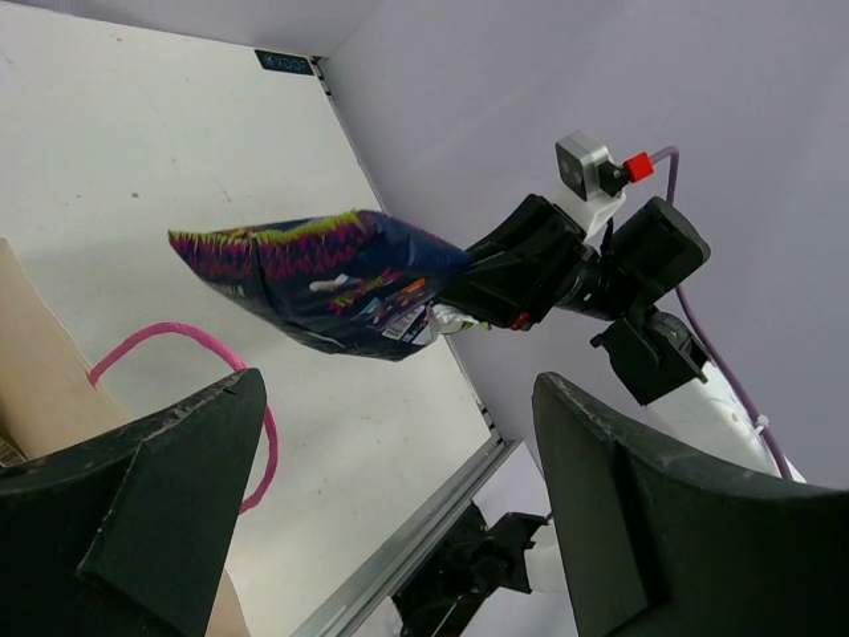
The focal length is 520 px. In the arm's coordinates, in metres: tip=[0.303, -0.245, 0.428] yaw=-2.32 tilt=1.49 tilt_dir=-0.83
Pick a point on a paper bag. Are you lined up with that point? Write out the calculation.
Paper bag: pixel (51, 408)
Where the gripper would land if it went straight down: (22, 549)
Gap right in the picture ≈ -0.047 m (measured parallel to the ground, though from here the point appears right of the landing spot)
Gap up in the picture ≈ 0.041 m
Picture right, in the arm's axes = (cos(yaw), sin(yaw)) = (cos(-2.32), sin(-2.32)) = (-0.681, -0.732)
Picture up, in the arm's axes = (-sin(yaw), cos(yaw)) = (0.732, -0.681)
Move = gap right × picture right + gap up × picture up = -0.047 × (-0.681, -0.732) + 0.041 × (0.732, -0.681) = (0.062, 0.006) m
New position = tip + move = (0.303, -0.245) + (0.062, 0.006) = (0.365, -0.239) m
Length of the move = √(0.062² + 0.006²) = 0.062 m
Lined up (within 0.02 m)? 0.062 ≥ 0.02, so no
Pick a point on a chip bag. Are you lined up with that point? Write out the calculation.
Chip bag: pixel (349, 284)
Where the gripper would land if it went straight down: (22, 549)
Gap right in the picture ≈ 0.072 m
Gap up in the picture ≈ 0.140 m
Picture right, in the arm's axes = (cos(yaw), sin(yaw)) = (cos(-2.32), sin(-2.32)) = (-0.681, -0.732)
Picture up, in the arm's axes = (-sin(yaw), cos(yaw)) = (0.732, -0.681)
Move = gap right × picture right + gap up × picture up = 0.072 × (-0.681, -0.732) + 0.140 × (0.732, -0.681) = (0.053, -0.148) m
New position = tip + move = (0.303, -0.245) + (0.053, -0.148) = (0.356, -0.393) m
Length of the move = √(0.053² + (-0.148)²) = 0.157 m
Lined up (within 0.02 m)? 0.157 ≥ 0.02, so no
